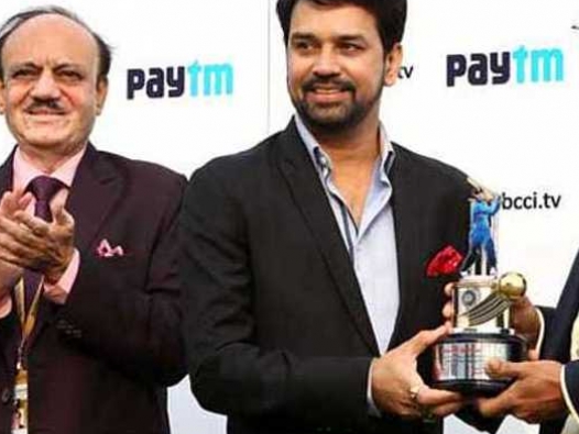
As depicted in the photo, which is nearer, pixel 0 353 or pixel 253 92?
pixel 0 353

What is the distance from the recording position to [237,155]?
3.20 metres

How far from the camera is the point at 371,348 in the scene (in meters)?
3.00

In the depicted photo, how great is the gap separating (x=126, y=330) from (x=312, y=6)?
781 millimetres

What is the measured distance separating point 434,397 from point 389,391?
0.28 ft

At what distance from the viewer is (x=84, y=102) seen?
3566 mm

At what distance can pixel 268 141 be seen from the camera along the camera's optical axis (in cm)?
324

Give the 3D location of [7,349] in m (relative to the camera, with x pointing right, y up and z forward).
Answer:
(-0.61, -0.29, 3.40)

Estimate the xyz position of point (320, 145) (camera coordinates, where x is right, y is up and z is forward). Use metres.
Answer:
(0.06, 0.15, 3.21)

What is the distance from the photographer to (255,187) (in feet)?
10.2

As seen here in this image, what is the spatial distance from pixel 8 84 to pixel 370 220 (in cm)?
98

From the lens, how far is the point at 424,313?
307cm

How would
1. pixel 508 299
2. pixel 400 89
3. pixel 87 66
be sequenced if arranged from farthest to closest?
pixel 400 89, pixel 87 66, pixel 508 299

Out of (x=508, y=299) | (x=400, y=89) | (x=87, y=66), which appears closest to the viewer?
(x=508, y=299)

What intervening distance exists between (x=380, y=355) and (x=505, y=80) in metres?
1.71

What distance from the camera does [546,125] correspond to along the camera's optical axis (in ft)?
14.6

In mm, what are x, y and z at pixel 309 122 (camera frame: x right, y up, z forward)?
(41, 192, 3164)

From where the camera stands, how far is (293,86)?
3177mm

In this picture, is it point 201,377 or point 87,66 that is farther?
point 87,66

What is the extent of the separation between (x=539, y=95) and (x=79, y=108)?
1.52 m

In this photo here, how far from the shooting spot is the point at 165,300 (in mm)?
3399

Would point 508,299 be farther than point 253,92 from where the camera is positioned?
No

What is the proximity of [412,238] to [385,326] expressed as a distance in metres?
0.19
